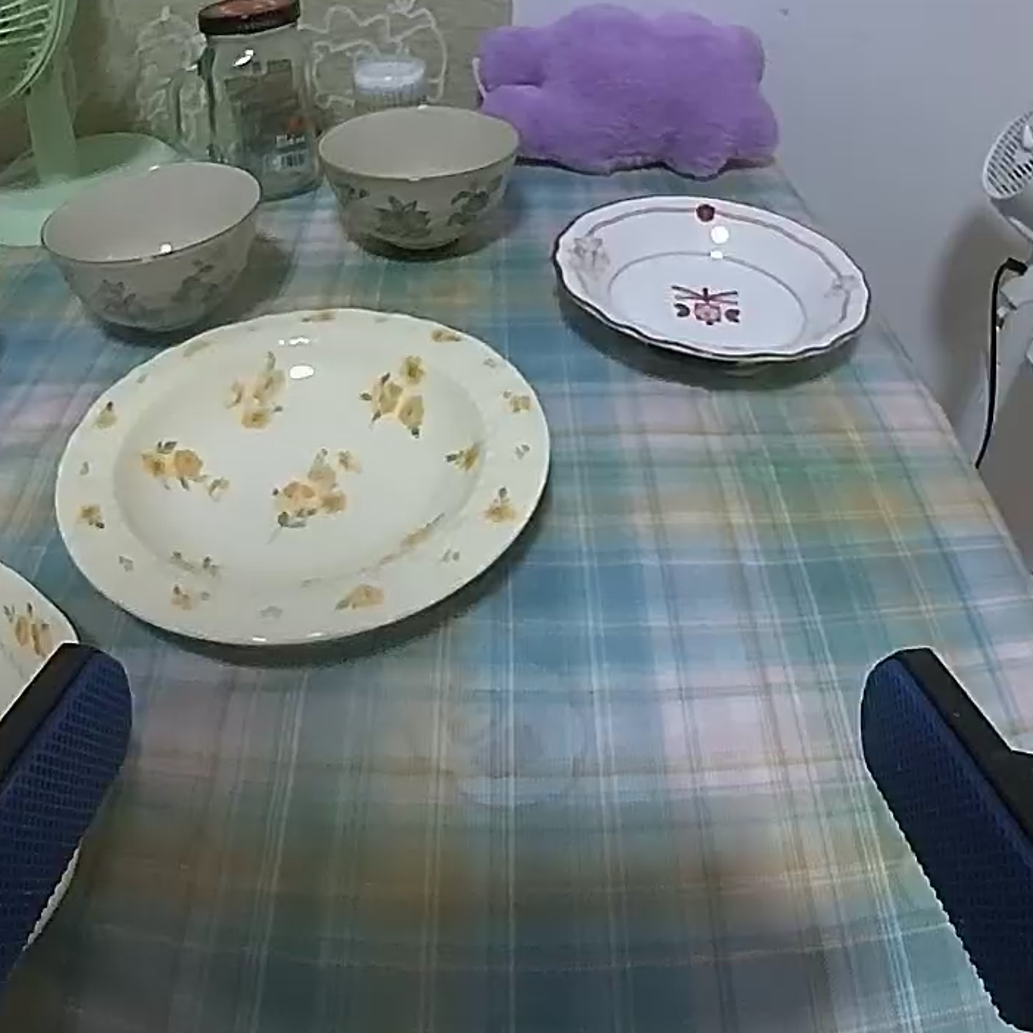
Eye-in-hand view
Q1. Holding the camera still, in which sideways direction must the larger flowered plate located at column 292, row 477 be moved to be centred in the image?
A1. right

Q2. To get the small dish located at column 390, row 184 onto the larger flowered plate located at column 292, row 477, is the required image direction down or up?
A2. down

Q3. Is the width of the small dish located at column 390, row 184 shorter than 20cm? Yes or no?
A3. yes

